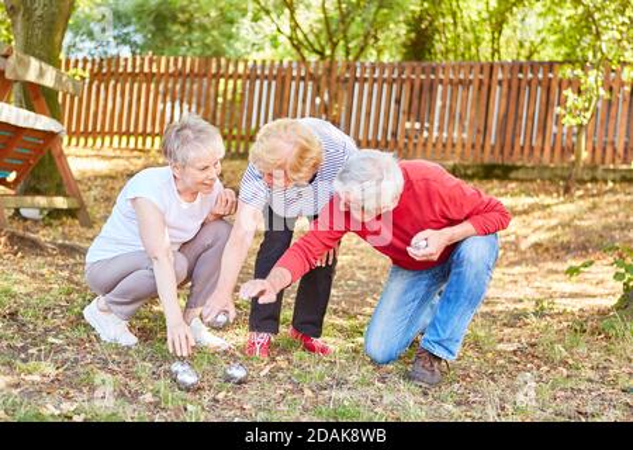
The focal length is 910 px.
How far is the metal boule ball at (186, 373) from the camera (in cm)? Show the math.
Edge pixels: (173, 362), (194, 388)
Real size ≈ 13.1 cm
Apparent size = √((194 − 173)² + (388 − 362)²) = 33 px
Distance from the camera = focal length × real size ÷ apparent size = 910 × 13.1 ÷ 33 = 361.2 cm
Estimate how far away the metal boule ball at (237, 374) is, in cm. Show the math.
Edge pixels: (223, 373), (248, 373)
Real size ≈ 10.0 cm
Apparent size = 248 − 223 = 25 px
Distance from the camera = focal length × real size ÷ apparent size = 910 × 10.0 ÷ 25 = 364.0 cm
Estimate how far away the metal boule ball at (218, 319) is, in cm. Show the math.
Edge pixels: (208, 326), (227, 311)
Real size ≈ 10.3 cm
Apparent size = √((227 − 208)² + (326 − 311)²) = 24 px
Distance from the camera = focal length × real size ÷ apparent size = 910 × 10.3 ÷ 24 = 390.5 cm
